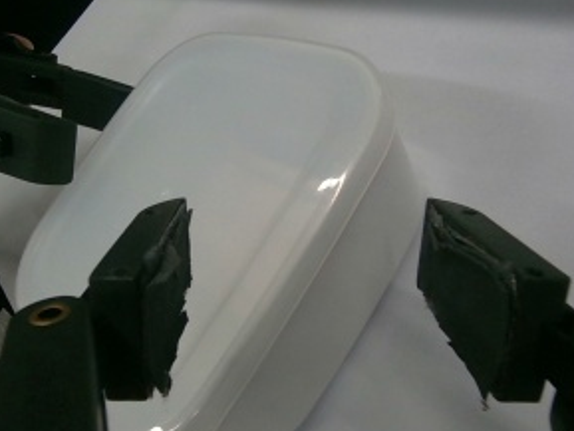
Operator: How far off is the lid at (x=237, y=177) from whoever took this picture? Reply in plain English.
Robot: Looking through the camera, the lid at (x=237, y=177) is about 12.4 centimeters away.
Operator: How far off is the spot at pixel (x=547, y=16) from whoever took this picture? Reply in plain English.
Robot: Looking through the camera, the spot at pixel (x=547, y=16) is about 17.1 centimeters away.
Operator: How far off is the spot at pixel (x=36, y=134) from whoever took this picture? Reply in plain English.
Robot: Looking through the camera, the spot at pixel (x=36, y=134) is about 12.9 centimeters away.
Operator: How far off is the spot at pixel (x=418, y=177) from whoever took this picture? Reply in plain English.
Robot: Looking through the camera, the spot at pixel (x=418, y=177) is about 16.9 centimeters away.
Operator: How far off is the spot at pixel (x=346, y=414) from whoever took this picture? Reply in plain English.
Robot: Looking through the camera, the spot at pixel (x=346, y=414) is about 14.6 centimeters away.
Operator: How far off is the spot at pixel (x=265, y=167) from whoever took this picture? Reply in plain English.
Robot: Looking through the camera, the spot at pixel (x=265, y=167) is about 12.0 centimeters away.
